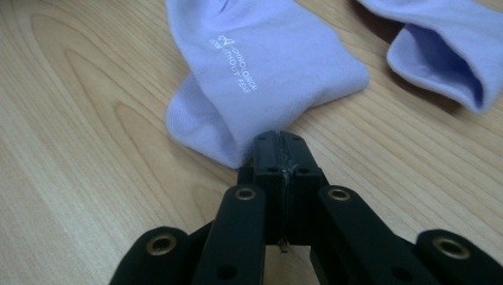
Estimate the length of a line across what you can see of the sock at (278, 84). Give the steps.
Real size ≈ 9.5 cm
Edges: (182, 84), (367, 84)
Size in the image = 367 − 182 = 185 px
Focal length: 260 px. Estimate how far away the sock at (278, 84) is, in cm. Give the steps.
Depth = focal length × real size ÷ size in the image = 260 × 9.5 ÷ 185 = 13.4 cm
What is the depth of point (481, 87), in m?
0.118
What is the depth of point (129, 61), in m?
0.139
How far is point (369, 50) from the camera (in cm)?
15.1
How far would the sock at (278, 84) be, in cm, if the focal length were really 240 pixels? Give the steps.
Depth = focal length × real size ÷ size in the image = 240 × 9.5 ÷ 185 = 12.3 cm
